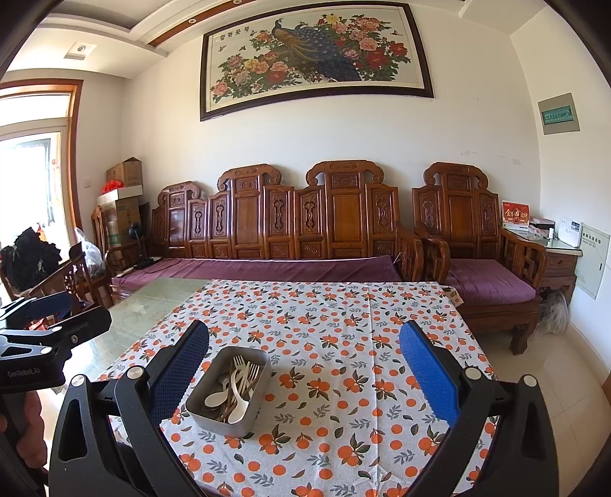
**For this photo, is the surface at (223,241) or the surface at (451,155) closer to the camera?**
The surface at (451,155)

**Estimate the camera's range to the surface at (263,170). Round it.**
1.6 meters

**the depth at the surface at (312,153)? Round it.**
1.5 meters

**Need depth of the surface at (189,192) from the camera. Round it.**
1.8 meters

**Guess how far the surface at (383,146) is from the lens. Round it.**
1.4 meters

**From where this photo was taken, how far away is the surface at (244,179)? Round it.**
1.6 meters

